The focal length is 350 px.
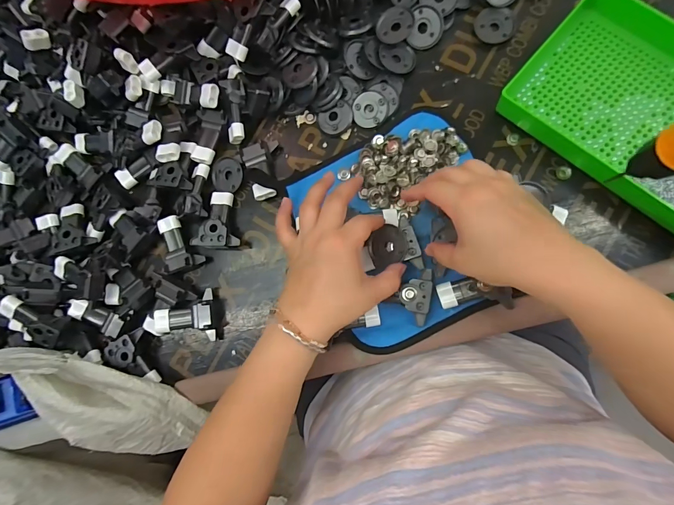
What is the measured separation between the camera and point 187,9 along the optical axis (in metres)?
0.393

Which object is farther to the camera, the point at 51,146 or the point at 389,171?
the point at 51,146

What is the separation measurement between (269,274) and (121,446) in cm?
25.2

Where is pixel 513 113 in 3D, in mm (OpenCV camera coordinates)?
(180, -141, 356)

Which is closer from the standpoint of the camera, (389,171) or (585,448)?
(585,448)

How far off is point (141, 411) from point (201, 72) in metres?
0.384

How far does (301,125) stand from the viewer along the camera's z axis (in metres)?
0.415

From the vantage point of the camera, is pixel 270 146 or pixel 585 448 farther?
pixel 270 146

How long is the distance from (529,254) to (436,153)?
17.4 centimetres

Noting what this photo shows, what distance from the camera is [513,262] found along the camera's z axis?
24.5cm

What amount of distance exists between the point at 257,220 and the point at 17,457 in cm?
42.8

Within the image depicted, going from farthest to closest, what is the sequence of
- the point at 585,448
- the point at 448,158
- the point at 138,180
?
the point at 138,180, the point at 448,158, the point at 585,448

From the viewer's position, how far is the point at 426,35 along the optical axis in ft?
1.292

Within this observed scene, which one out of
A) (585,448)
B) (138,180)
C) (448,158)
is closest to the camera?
(585,448)

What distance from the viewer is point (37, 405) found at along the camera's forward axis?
13.72 inches

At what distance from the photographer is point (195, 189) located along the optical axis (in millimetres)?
396

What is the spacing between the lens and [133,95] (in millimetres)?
411

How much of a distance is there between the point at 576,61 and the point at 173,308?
504 millimetres

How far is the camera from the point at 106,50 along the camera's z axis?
39.9 centimetres

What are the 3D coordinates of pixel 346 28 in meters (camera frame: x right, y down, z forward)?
(0.011, -0.254, 0.397)

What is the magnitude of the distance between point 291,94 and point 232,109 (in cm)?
7.0

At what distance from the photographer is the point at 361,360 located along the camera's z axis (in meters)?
0.367

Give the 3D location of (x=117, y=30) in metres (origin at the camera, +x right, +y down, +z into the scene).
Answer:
(-0.249, -0.253, 0.396)
